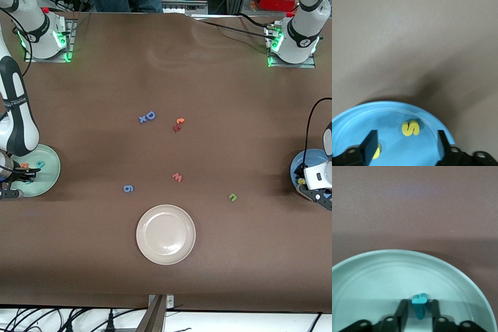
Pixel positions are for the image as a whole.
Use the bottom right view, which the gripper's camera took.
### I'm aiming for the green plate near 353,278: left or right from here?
Easy: left.

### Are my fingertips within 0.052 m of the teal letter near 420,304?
yes

